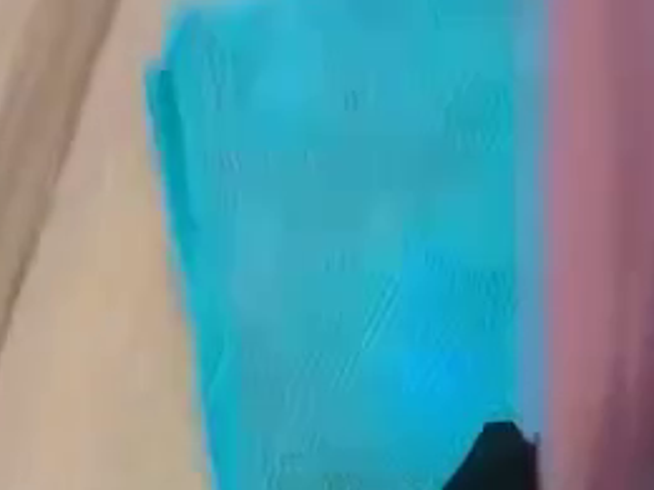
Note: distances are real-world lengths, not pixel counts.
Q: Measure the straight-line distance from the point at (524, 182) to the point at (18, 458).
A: 0.126 meters
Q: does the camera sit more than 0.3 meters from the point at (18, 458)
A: No
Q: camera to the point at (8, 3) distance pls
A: 0.236 meters
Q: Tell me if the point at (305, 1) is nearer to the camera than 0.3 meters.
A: Yes
